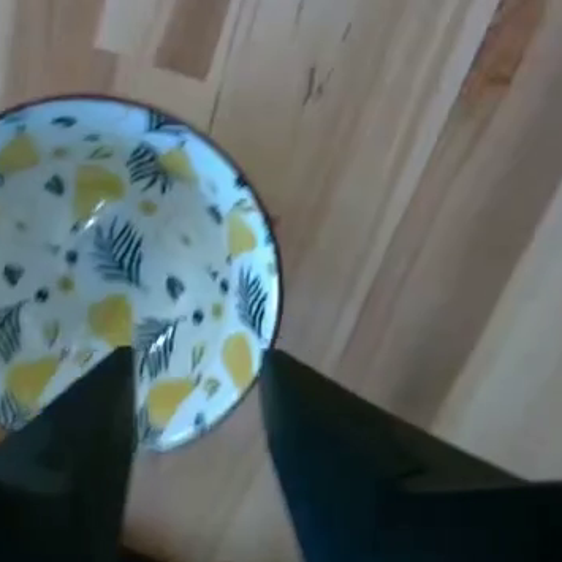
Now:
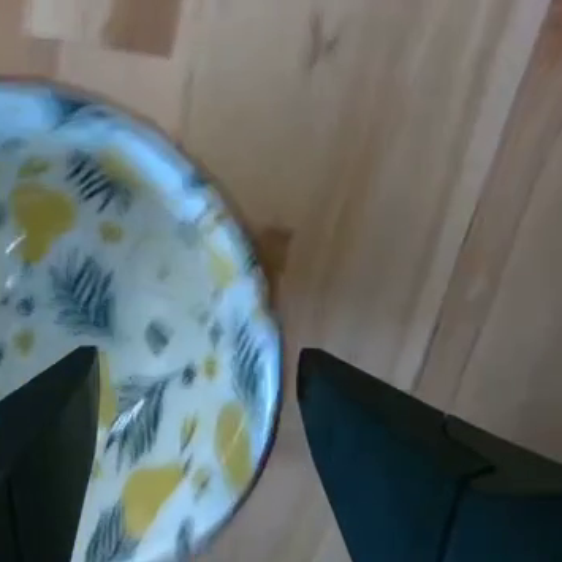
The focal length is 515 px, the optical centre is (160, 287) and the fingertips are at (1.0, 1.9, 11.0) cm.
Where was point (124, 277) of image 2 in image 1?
[152, 241]
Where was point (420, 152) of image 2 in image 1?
[369, 176]
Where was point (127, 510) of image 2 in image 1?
[152, 409]
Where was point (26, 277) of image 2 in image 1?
[74, 235]
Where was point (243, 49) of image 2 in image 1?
[258, 83]
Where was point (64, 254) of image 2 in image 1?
[107, 219]
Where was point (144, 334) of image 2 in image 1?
[165, 284]
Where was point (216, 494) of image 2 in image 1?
[223, 393]
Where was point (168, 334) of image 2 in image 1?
[184, 285]
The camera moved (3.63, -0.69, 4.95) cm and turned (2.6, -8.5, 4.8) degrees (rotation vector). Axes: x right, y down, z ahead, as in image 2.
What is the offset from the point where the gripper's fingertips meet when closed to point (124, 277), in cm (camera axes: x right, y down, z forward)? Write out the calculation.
Same point in image 1: (152, 241)
Lens distortion: small
With the camera's turn undone = (152, 241) rotated by (-2.6, 8.5, -4.8) degrees = (226, 262)
Parallax in x = 226 - 124 = 102 px
Pixels from centre = 226 - 160 = 66 px
Depth = (focal length × move right - pixels from centre × move ahead) / parallax = (515 × 3.63 - 66 × 4.95) / 102 = (1869.45 - 326.7) / 102 = 1542.75 / 102 = 15.1 cm
Right of the camera = (x - centre x) × depth / focal length = (124 - 160) × 15.1 / 515 = -1.1 cm
Down from the camera = (y - centre y) × depth / focal length = (277 - 287) × 15.1 / 515 = -0.3 cm
From the fingertips = (right, down, depth) - fingertips = (-1.1, -0.3, 15.1) - (1.0, 1.9, 11.0) = (-2.1, -2.2, 4.1) cm
Would closing now pinch that exact spot? no
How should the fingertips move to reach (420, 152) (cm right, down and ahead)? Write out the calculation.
Same point in image 1: (369, 176)
Lens distortion: small
With the camera's turn undone = (369, 176) rotated by (-2.6, 8.5, -4.8) degrees = (452, 172)
Parallax in x = 452 - 420 = 32 px
Pixels from centre = 452 - 160 = 292 px
Depth = (focal length × move right - pixels from centre × move ahead) / parallax = (515 × 3.63 - 292 × 4.95) / 32 = (1869.45 - 1445.4) / 32 = 424.05 / 32 = 13.3 cm
Right of the camera = (x - centre x) × depth / focal length = (420 - 160) × 13.3 / 515 = 6.7 cm
Down from the camera = (y - centre y) × depth / focal length = (152 - 287) × 13.3 / 515 = -3.5 cm
From the fingertips = (right, down, depth) - fingertips = (6.7, -3.5, 13.3) - (1.0, 1.9, 11.0) = (5.7, -5.4, 2.3) cm
Would closing now pinch that exact spot? no
